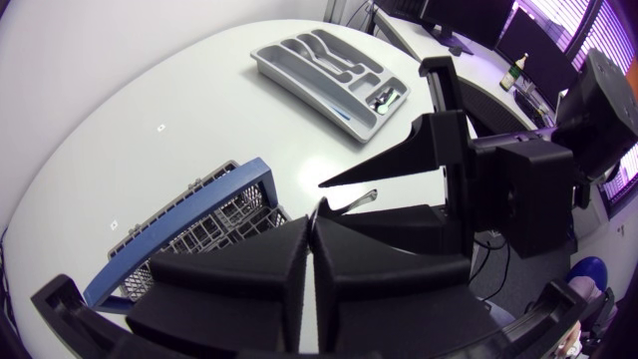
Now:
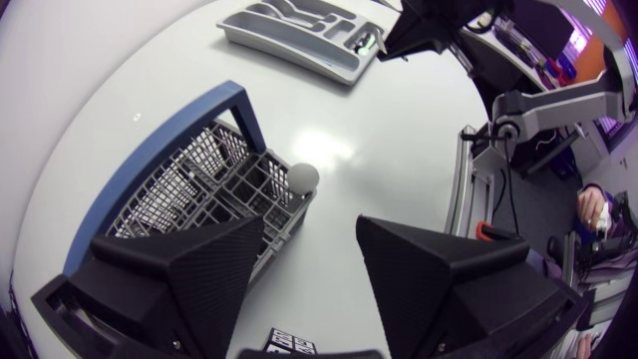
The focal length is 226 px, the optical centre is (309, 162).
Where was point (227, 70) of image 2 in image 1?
[252, 103]
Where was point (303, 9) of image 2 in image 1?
[335, 52]
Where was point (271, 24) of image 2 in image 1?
[301, 65]
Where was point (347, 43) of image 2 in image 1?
[369, 98]
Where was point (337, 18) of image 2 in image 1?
[365, 69]
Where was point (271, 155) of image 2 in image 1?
[281, 210]
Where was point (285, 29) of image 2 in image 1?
[314, 73]
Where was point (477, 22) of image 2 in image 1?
[498, 82]
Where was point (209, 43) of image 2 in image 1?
[239, 69]
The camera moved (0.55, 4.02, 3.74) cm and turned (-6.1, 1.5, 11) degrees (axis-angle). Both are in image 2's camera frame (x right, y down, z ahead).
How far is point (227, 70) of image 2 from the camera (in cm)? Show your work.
Match in image 1: (252, 103)
Lens distortion: too large to triangulate
Depth ~ 43.4 cm
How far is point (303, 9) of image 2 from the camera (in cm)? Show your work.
Match in image 1: (335, 52)
Lens distortion: too large to triangulate
Depth ~ 57.9 cm
